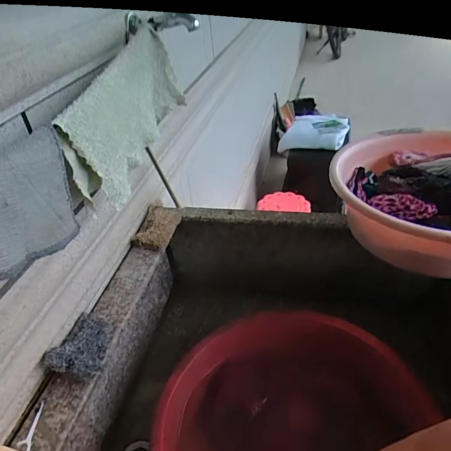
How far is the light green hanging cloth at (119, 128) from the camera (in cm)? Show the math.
Edges: (173, 71), (73, 179)
Real size: about 20.4 cm
Apparent size = sqrt((173 - 73)^2 + (179 - 71)^2) = 147 px
Focal length: about 380 px
Distance from the camera = focal length * real size / apparent size = 380 * 20.4 / 147 = 52.7 cm
